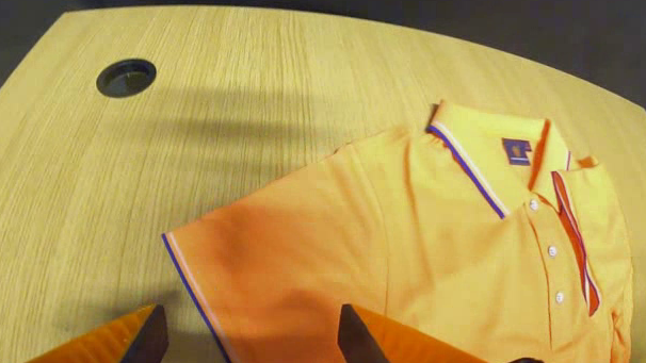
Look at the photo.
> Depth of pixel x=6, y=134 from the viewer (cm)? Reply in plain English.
19.4 cm, roughly.
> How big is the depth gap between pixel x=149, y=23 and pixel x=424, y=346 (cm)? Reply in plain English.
By about 19.7 cm.
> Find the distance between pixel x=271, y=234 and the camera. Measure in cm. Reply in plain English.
20.6 cm, roughly.
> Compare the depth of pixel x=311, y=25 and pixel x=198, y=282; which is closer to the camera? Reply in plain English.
Pixel x=198, y=282 is closer.
